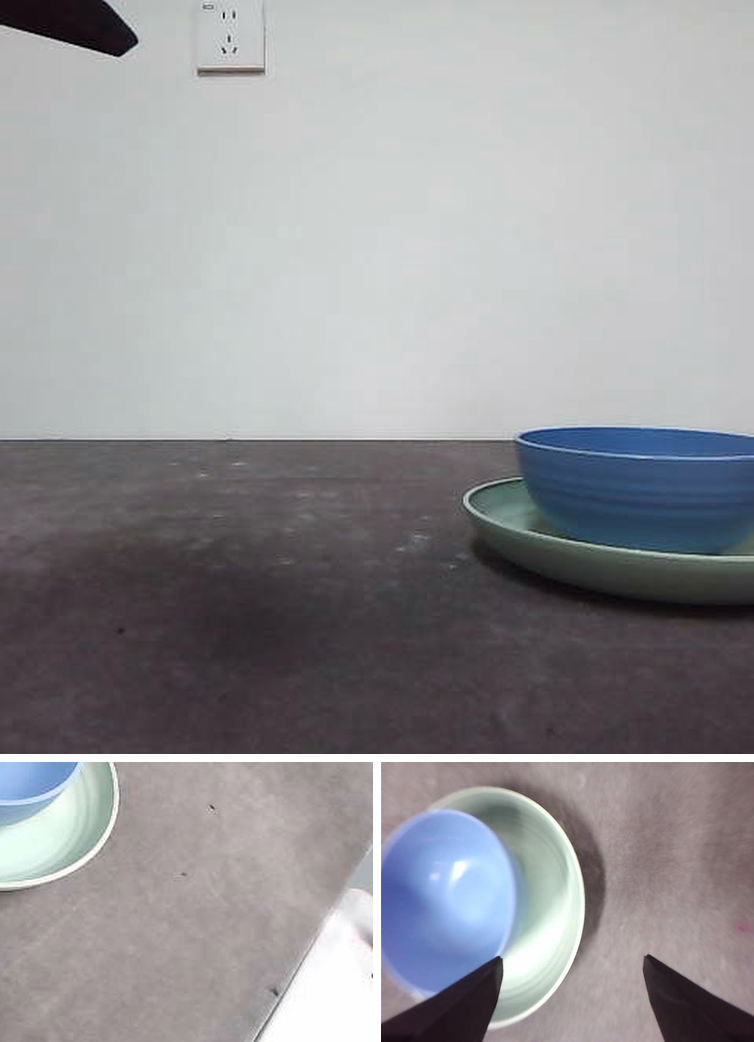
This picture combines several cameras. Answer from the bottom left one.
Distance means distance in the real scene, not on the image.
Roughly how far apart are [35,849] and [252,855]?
182mm

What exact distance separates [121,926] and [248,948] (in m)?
0.10

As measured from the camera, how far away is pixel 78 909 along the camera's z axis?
400 millimetres

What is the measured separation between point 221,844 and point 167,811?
49 millimetres

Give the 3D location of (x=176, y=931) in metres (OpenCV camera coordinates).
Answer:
(-0.007, 0.020, 0.429)

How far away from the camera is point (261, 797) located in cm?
55.0

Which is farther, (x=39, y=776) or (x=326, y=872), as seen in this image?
(x=326, y=872)

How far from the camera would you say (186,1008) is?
0.40 m

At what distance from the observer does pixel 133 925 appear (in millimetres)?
415

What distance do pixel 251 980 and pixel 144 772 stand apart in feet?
0.60

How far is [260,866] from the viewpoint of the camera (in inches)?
19.82

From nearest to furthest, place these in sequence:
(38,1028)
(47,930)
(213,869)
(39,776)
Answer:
(38,1028)
(47,930)
(39,776)
(213,869)

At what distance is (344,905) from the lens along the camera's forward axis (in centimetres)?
52.4

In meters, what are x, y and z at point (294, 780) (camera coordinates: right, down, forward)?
(0.095, -0.107, 0.585)

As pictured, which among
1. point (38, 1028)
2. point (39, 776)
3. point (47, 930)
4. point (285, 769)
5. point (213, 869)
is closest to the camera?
point (38, 1028)

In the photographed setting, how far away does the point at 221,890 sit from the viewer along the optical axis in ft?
1.54

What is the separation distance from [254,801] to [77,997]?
25.6 cm

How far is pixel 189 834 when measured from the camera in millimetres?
485

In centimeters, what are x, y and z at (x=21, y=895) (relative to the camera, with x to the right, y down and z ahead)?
(-10.2, -0.4, 38.5)

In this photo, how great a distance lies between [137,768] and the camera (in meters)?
0.50

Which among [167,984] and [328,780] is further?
[328,780]

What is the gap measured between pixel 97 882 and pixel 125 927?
0.04 metres
